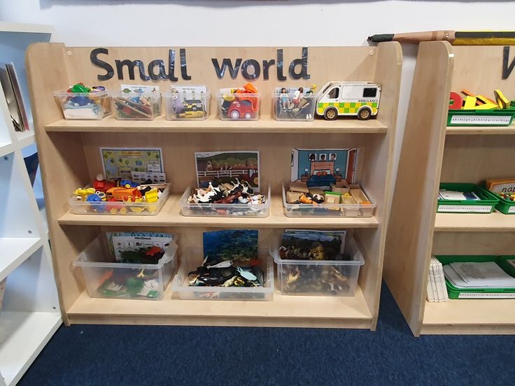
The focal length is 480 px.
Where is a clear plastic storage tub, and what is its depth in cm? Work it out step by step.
Location: (133, 272)
Edges: (73, 266), (171, 277)
Size in pixels = sqrt((171 - 73)**2 + (277 - 266)**2) = 99 px
Physical size ~ 42.6 cm
Depth = focal length * physical size / size in pixels = 480 * 42.6 / 99 = 206.5 cm
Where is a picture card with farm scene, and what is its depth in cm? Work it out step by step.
Location: (227, 168)
Edges: (196, 168), (259, 168)
Size in pixels = 259 - 196 = 63 px
Physical size ~ 26.9 cm
Depth = focal length * physical size / size in pixels = 480 * 26.9 / 63 = 205.0 cm
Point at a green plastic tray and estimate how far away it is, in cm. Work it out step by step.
Location: (465, 204)
Edges: (439, 199), (498, 201)
Size in pixels = sqrt((498 - 439)**2 + (201 - 199)**2) = 59 px
Physical size ~ 24.2 cm
Depth = focal length * physical size / size in pixels = 480 * 24.2 / 59 = 196.9 cm
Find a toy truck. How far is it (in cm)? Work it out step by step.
Location: (348, 100)
Edges: (317, 102), (379, 97)
Size in pixels = sqrt((379 - 317)**2 + (102 - 97)**2) = 62 px
Physical size ~ 23.7 cm
Depth = focal length * physical size / size in pixels = 480 * 23.7 / 62 = 183.5 cm
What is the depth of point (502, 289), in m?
2.05
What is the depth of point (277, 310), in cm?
200.4
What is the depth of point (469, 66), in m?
1.86
